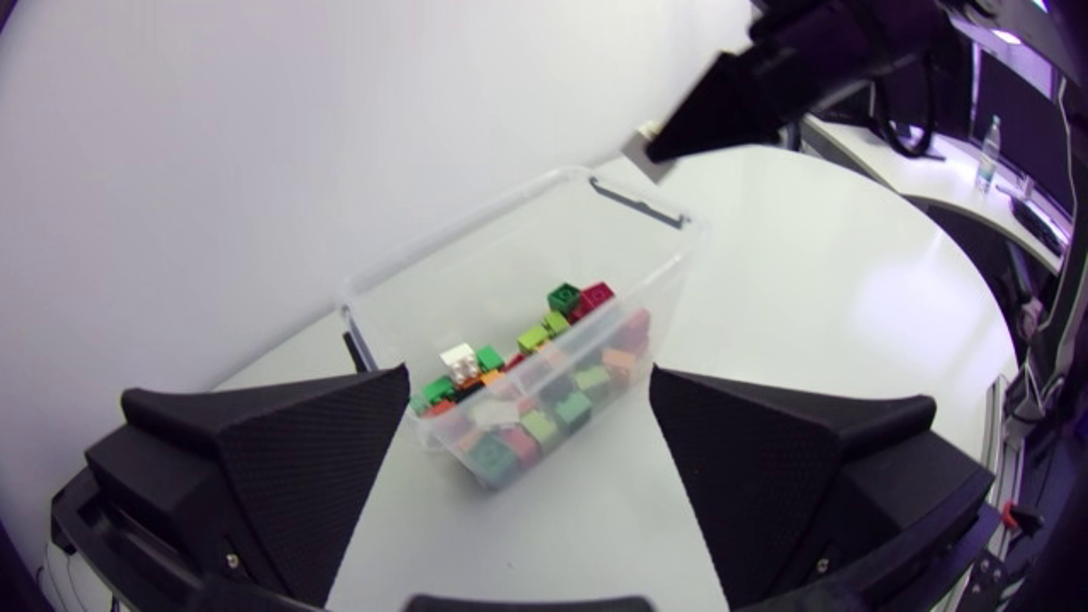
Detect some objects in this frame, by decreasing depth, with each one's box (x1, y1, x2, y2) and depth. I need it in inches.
1. green toy block: [547, 284, 581, 316], 17.5 in
2. green toy block: [542, 311, 570, 338], 16.9 in
3. red toy block: [570, 282, 614, 323], 16.8 in
4. green toy block: [517, 325, 549, 355], 16.5 in
5. green toy block: [476, 345, 505, 372], 15.9 in
6. clear plastic bin: [340, 168, 706, 488], 15.8 in
7. green toy block: [423, 376, 456, 405], 15.0 in
8. green toy block: [554, 391, 592, 434], 12.6 in
9. red toy block: [610, 309, 651, 352], 12.1 in
10. green toy block: [573, 366, 612, 401], 12.1 in
11. green toy block: [522, 410, 561, 452], 11.5 in
12. red toy block: [502, 427, 539, 469], 11.0 in
13. green toy block: [468, 434, 520, 488], 10.9 in

